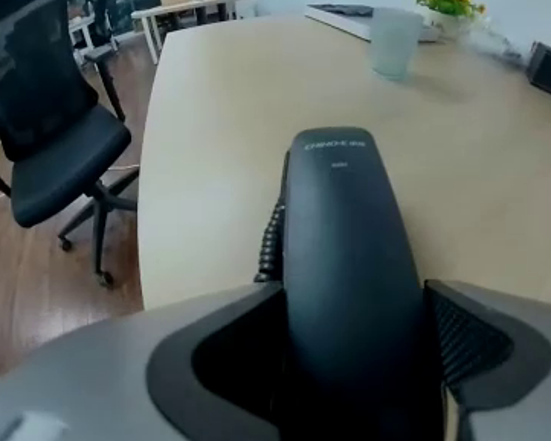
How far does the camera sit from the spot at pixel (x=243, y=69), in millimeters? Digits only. 322
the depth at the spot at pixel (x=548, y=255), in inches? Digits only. 3.8
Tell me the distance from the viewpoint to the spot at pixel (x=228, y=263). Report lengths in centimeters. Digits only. 14.8
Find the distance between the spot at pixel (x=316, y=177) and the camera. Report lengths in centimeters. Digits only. 11.8
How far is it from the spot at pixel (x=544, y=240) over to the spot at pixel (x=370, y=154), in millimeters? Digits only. 166
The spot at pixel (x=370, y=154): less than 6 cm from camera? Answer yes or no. no
